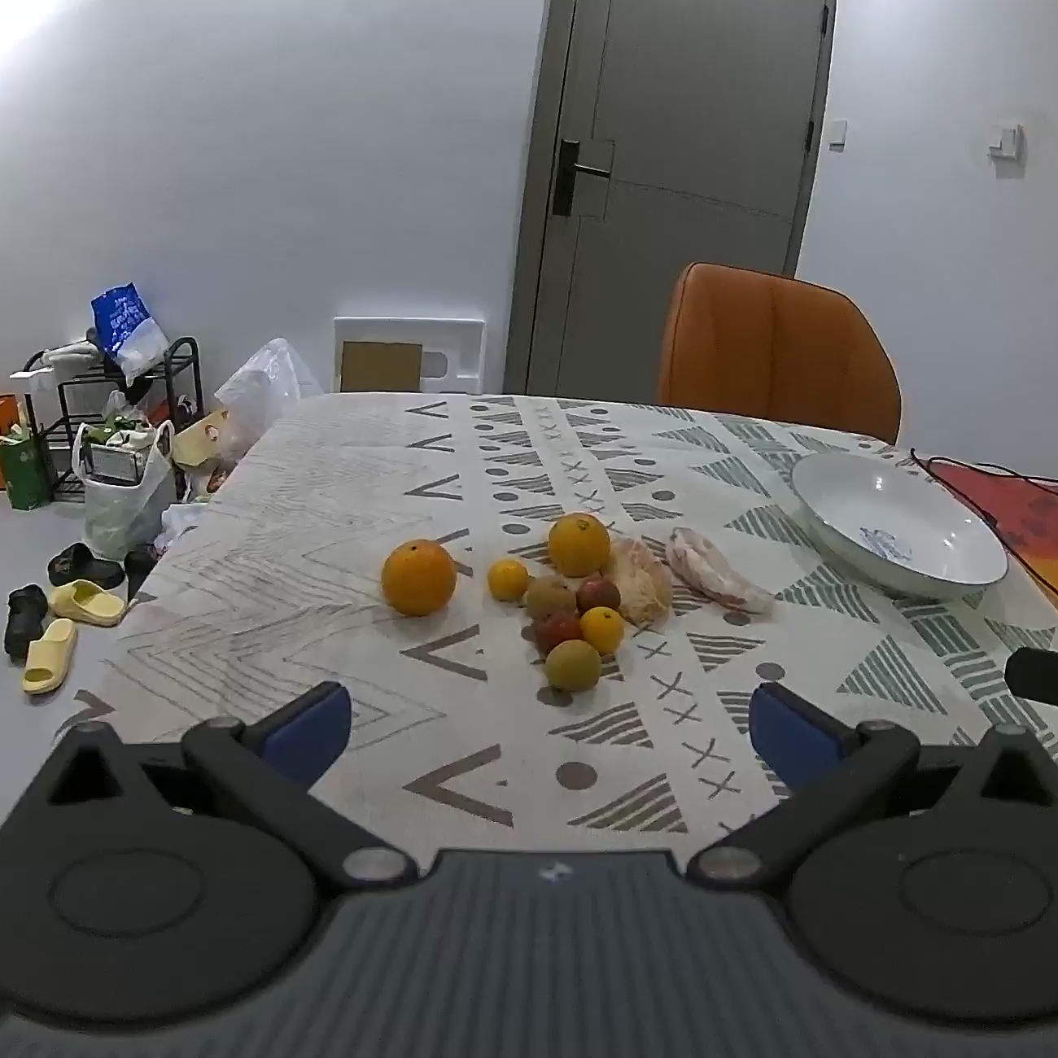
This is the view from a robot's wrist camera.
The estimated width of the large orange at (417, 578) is 4 centimetres.
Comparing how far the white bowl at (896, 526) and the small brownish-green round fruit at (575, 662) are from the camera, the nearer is the small brownish-green round fruit.
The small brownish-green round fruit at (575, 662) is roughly 3 centimetres across.
